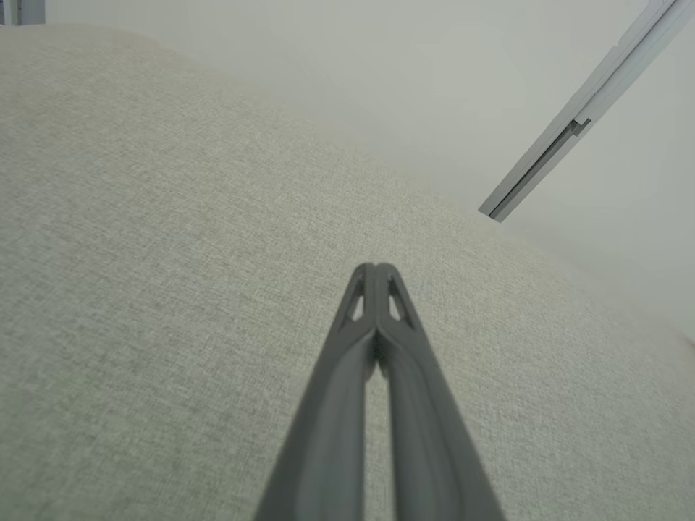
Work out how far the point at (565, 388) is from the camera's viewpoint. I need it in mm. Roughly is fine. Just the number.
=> 246
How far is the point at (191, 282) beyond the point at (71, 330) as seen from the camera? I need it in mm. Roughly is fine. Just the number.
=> 35
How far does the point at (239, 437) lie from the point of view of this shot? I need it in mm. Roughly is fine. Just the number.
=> 150
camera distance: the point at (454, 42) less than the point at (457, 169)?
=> Yes
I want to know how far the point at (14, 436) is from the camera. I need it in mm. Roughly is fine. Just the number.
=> 127
